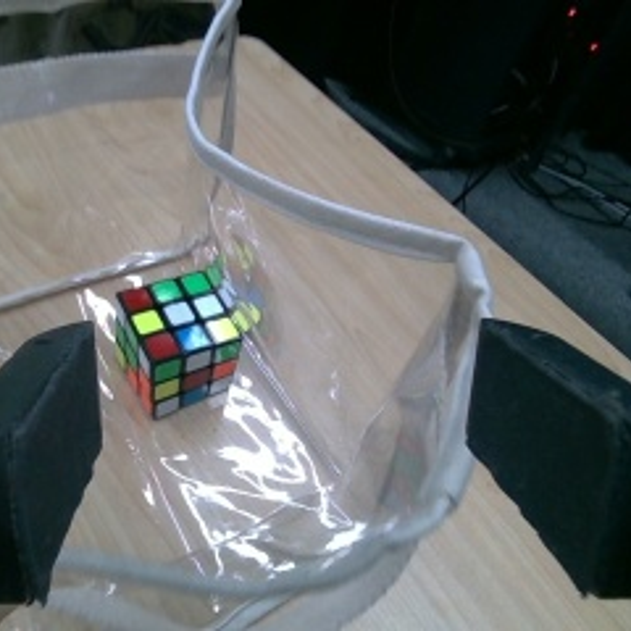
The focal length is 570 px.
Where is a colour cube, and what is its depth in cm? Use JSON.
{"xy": [180, 332], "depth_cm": 31.3}
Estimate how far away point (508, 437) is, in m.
0.088
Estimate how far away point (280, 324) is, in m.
0.403
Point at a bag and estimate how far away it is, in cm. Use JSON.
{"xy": [269, 495], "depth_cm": 32.2}
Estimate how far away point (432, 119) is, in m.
1.678
